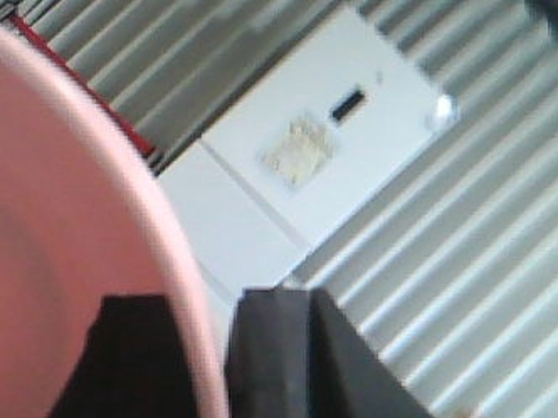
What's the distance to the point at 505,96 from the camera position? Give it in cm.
Around 311.1 cm.
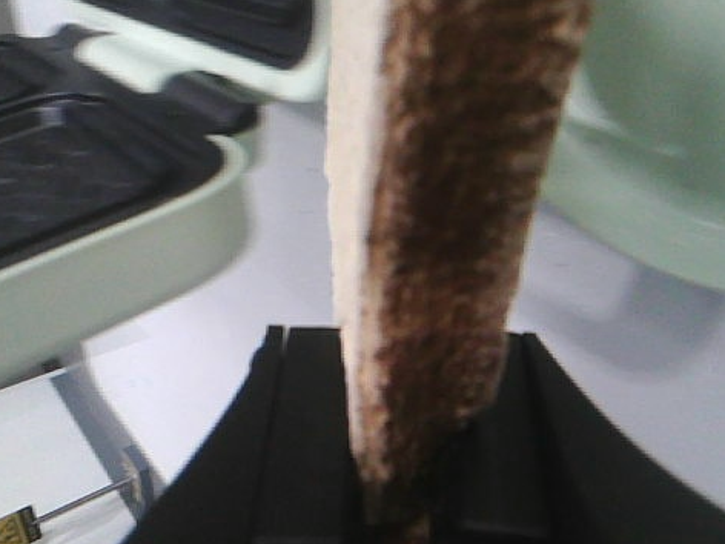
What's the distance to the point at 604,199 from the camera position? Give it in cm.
Around 20.3 cm.
